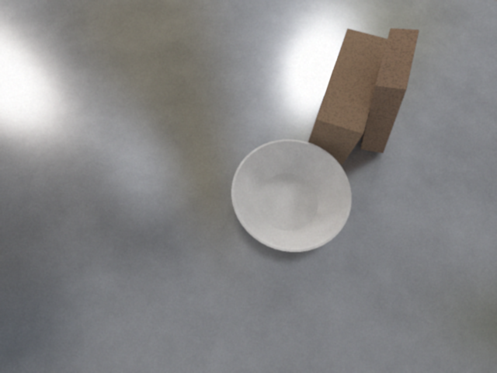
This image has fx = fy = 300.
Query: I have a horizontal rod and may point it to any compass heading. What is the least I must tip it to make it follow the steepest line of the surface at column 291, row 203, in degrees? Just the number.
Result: 0
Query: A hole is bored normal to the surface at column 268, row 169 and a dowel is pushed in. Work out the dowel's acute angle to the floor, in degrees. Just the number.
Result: 49
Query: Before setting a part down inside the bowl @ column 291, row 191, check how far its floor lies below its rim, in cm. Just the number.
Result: 2.7
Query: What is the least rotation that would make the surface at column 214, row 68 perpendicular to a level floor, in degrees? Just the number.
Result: 90
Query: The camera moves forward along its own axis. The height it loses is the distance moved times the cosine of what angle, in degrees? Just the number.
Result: 22
